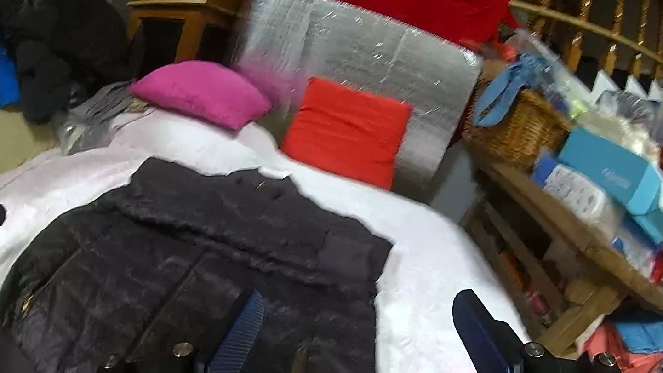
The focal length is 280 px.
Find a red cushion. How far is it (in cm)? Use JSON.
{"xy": [346, 132], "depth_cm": 93.8}
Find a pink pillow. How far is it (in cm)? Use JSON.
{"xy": [206, 90], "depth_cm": 63.3}
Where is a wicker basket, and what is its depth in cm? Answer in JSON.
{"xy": [533, 128], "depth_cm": 62.8}
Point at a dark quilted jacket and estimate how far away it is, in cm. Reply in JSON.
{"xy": [134, 273], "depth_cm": 28.0}
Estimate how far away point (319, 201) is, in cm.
67.0
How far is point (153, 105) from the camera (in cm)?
63.5
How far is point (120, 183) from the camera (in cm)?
43.8
